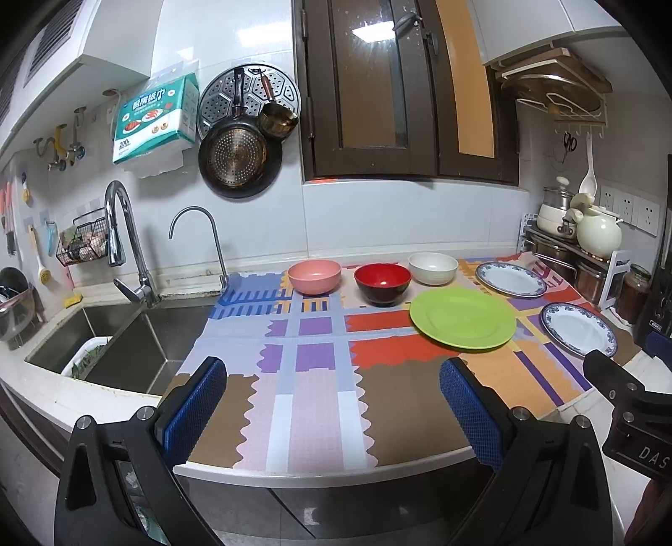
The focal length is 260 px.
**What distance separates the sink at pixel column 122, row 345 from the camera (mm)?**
The camera sees the sink at pixel column 122, row 345 at a depth of 499 mm.

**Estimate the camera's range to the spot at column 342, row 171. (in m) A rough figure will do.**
In camera coordinates, the spot at column 342, row 171 has a depth of 0.66 m.

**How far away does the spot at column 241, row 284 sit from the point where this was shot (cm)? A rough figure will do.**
The z-distance from the camera to the spot at column 241, row 284 is 66 cm.

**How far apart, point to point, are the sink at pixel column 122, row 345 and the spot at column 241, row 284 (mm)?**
The distance separating the sink at pixel column 122, row 345 and the spot at column 241, row 284 is roughly 384 mm.

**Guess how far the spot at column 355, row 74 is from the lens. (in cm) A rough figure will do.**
Relative to the camera, the spot at column 355, row 74 sits at a depth of 55 cm.

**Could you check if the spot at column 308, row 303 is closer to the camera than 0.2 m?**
no

